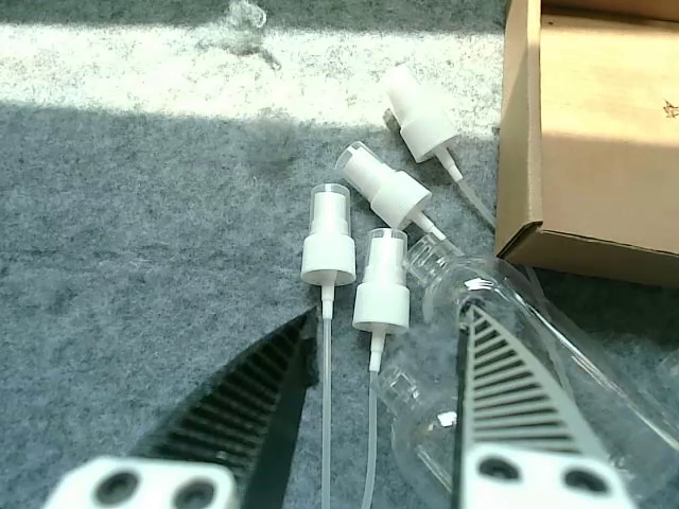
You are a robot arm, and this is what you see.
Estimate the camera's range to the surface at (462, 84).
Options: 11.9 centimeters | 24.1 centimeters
24.1 centimeters

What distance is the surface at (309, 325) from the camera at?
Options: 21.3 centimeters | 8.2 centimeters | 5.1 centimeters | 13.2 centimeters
13.2 centimeters

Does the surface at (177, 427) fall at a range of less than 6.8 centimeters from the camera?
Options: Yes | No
No

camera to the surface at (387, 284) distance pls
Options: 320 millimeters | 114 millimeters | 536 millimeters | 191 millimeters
191 millimeters

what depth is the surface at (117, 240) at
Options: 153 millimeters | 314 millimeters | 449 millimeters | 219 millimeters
219 millimeters

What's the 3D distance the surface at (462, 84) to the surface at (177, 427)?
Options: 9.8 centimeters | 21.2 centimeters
21.2 centimeters

